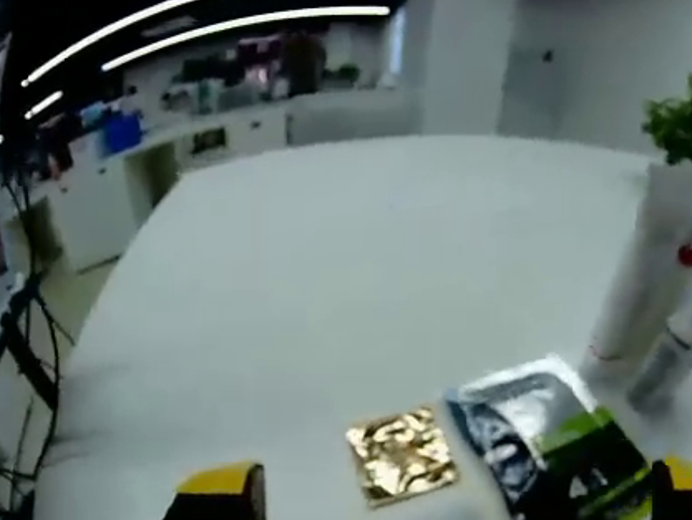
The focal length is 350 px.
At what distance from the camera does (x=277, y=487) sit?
0.194 metres

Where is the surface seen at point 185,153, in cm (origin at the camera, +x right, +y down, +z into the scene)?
(-183.7, -119.3, 349.1)

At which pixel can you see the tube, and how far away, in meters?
[646,264], 0.163 meters

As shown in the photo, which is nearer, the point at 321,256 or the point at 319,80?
the point at 321,256

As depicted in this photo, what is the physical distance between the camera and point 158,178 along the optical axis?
261.2 cm

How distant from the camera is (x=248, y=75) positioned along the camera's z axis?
4192 millimetres

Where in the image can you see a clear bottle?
(676, 348)

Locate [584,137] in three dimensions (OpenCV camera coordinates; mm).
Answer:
(1808, -1085, 2235)

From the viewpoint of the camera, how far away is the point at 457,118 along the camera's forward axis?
2654mm

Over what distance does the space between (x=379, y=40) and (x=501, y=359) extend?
19.098 feet

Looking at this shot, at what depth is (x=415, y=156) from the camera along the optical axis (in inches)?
32.61

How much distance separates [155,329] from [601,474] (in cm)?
44.0

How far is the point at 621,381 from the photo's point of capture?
212 mm

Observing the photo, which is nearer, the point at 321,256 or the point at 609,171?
the point at 321,256

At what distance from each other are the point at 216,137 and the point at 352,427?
411.0 centimetres

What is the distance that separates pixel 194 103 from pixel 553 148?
15.353 feet

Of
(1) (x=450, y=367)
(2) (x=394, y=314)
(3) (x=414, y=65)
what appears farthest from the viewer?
(3) (x=414, y=65)

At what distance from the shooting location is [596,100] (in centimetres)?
202.5

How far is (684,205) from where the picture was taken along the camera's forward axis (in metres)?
0.144
